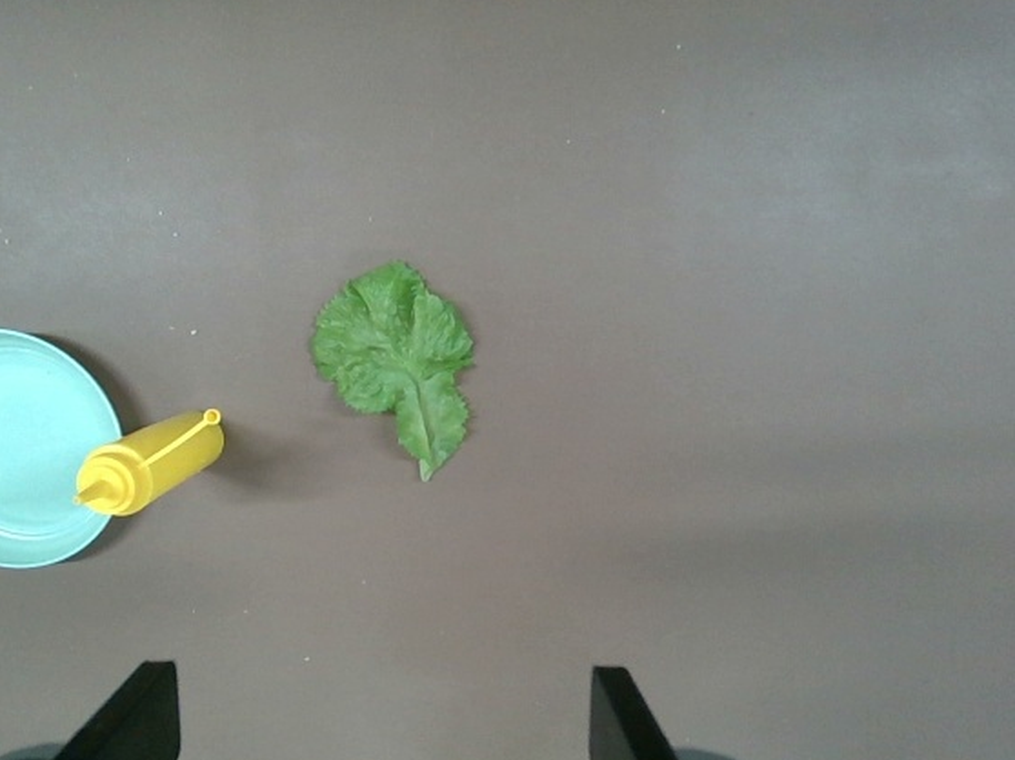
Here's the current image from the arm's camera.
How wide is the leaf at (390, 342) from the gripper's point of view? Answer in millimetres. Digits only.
142
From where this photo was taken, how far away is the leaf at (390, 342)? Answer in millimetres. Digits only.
547
